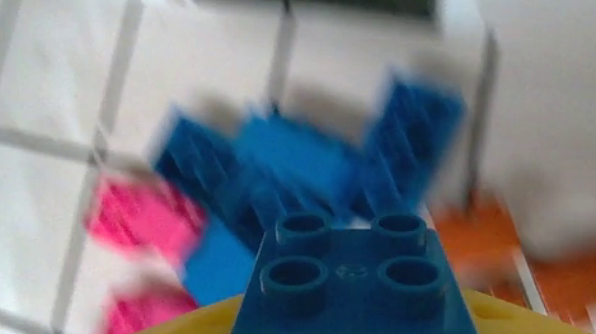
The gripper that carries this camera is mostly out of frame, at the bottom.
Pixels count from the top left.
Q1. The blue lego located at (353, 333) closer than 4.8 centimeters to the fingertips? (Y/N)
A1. Y.

